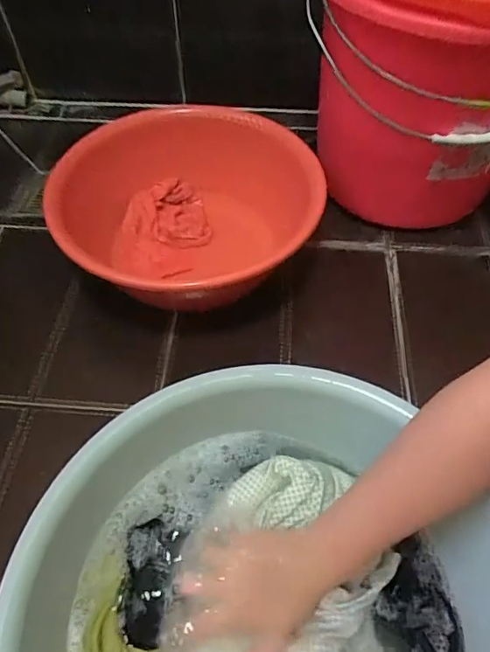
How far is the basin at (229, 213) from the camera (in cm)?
67.1
